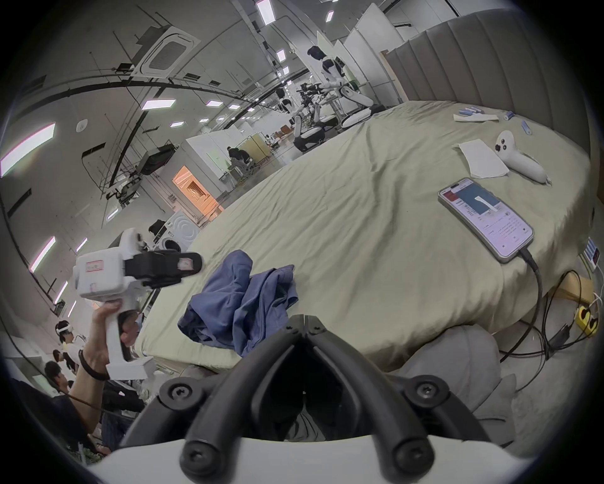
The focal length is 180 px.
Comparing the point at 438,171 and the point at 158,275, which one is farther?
the point at 438,171

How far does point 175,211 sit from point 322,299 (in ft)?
28.650

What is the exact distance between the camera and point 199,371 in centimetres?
25.5

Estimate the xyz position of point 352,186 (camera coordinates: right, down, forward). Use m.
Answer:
(0.118, -0.130, 0.394)

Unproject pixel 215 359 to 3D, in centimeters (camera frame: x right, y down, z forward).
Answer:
(-15.5, 20.8, 25.1)

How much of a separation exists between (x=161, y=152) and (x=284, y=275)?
804.6 centimetres

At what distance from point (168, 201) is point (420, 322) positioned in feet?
29.627

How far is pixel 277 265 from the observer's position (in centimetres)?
34.3

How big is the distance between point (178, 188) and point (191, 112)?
12.203ft

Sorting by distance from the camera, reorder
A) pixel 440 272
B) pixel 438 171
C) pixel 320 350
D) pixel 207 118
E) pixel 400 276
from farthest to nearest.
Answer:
pixel 207 118 > pixel 438 171 > pixel 400 276 > pixel 440 272 > pixel 320 350

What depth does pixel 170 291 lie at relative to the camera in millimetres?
763

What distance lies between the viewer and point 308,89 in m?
1.805

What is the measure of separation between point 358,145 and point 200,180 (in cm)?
810.7

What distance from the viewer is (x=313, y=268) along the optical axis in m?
0.281

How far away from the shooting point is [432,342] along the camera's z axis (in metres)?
0.125

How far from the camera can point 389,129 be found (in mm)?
549

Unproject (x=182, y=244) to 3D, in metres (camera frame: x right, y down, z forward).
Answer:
(-1.994, 0.035, 2.572)

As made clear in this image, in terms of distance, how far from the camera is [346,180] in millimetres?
434

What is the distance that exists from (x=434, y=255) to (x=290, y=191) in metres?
0.536

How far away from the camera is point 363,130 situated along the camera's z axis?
2.348ft

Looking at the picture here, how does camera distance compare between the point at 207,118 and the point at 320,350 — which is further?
the point at 207,118

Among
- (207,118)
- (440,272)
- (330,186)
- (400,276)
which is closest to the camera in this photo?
(440,272)

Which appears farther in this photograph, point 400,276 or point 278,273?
point 278,273
